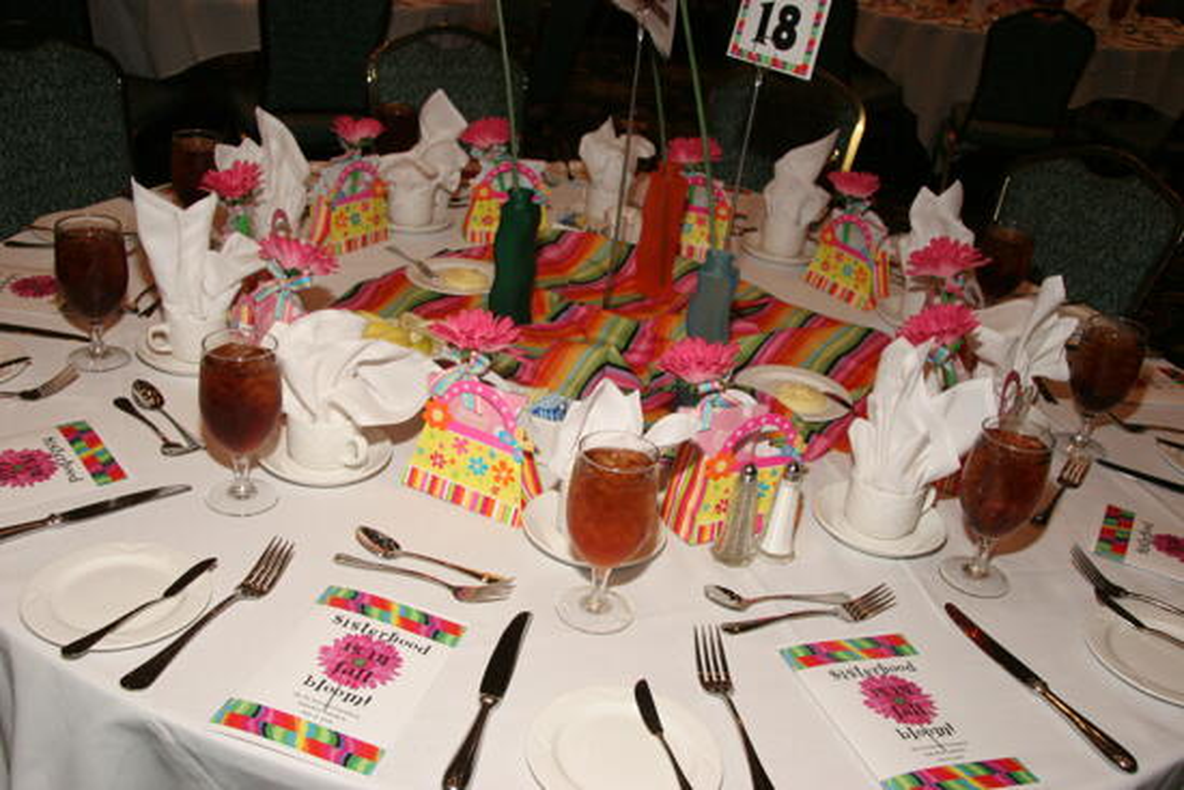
Operator: Not the length, the width: how wide is the stemmed glass @ (610, 522)?
Options: 0.15 m | 0.02 m | 0.08 m | 0.04 m
Robot: 0.08 m
Operator: Not the length, the width: how wide is the printed program card @ (343, 681)?
Options: 0.03 m | 0.13 m | 0.06 m | 0.01 m
Robot: 0.13 m
Operator: Judging from the image, how far is the printed program card @ (343, 681) from the white dinner plate @ (113, 595)?
Options: 0.12 m | 0.22 m
Robot: 0.22 m
